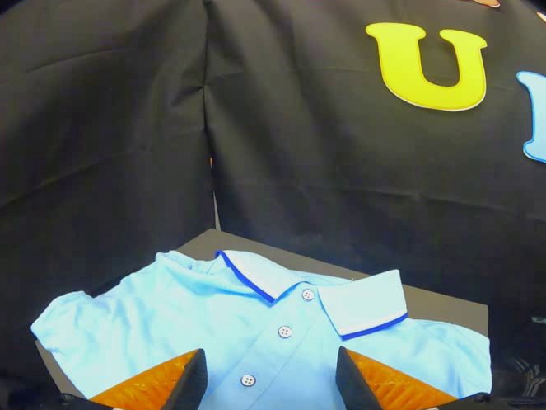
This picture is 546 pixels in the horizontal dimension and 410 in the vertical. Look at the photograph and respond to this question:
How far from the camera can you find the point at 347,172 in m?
0.712

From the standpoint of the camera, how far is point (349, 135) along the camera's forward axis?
2.216 feet

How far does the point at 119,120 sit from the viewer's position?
22.12 inches

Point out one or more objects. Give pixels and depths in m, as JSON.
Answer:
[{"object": "dark table", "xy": [450, 312], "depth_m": 0.199}, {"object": "light blue polo shirt", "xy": [270, 353], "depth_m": 0.151}]

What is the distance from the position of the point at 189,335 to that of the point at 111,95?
0.656 m

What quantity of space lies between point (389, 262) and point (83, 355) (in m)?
0.792

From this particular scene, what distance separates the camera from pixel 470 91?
19.01 inches

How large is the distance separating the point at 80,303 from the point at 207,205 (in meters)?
0.587

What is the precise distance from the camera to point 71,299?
7.93 inches

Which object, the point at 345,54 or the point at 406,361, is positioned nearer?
the point at 406,361

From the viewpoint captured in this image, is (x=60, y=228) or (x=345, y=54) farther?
(x=345, y=54)

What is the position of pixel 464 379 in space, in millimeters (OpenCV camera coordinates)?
(140, 134, 115)

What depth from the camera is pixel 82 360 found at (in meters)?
0.142

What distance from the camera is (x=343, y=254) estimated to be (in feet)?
2.636

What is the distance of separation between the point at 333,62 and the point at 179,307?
71.6cm

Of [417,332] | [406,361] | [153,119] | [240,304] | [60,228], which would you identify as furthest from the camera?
[153,119]

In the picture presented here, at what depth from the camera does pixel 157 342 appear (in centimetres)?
17.1

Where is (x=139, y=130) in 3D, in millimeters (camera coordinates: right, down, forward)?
(-332, -229, 604)
